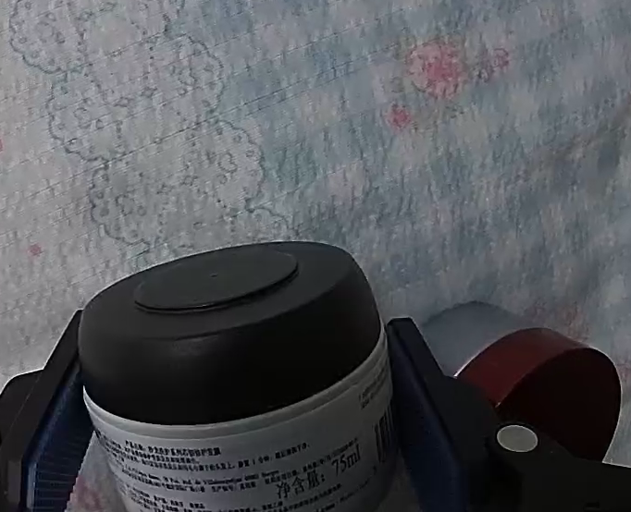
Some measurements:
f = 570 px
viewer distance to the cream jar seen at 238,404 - 80 mm
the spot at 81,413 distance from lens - 96 mm
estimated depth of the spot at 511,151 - 142 mm
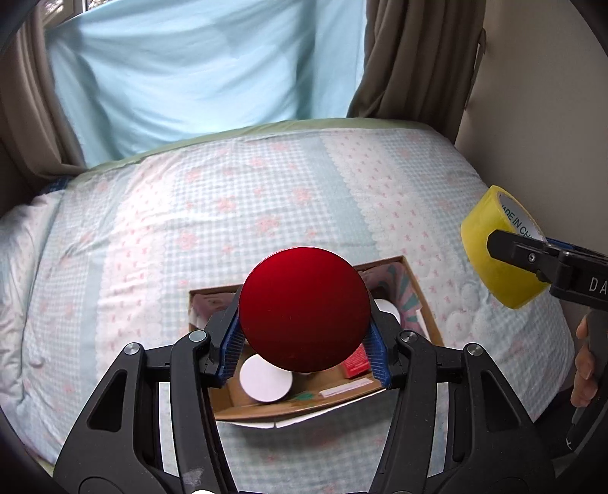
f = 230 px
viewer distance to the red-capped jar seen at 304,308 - 84 mm
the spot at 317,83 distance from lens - 825 mm
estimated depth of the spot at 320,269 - 91 mm
